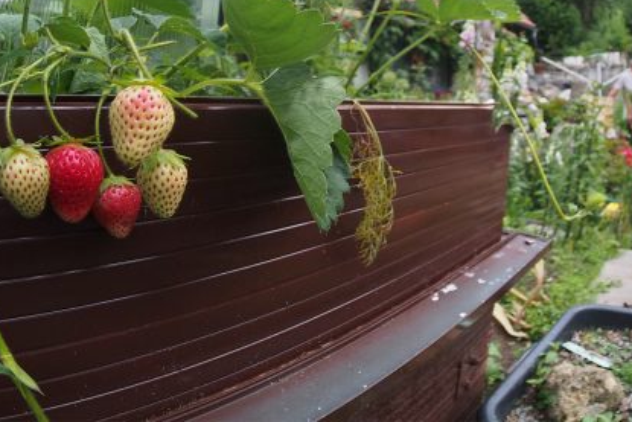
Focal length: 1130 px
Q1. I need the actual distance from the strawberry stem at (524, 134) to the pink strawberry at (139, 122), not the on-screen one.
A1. The Euclidean distance from the strawberry stem at (524, 134) to the pink strawberry at (139, 122) measures 0.231 m.

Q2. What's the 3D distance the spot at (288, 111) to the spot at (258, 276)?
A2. The spot at (288, 111) and the spot at (258, 276) sit about 0.083 m from each other.

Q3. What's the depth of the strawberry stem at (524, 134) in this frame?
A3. The strawberry stem at (524, 134) is at a depth of 0.615 m.

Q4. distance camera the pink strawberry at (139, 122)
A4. Along the camera's viewing axis, the pink strawberry at (139, 122) is 0.466 m out.

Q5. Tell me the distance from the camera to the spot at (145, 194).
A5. In camera coordinates, the spot at (145, 194) has a depth of 0.476 m.

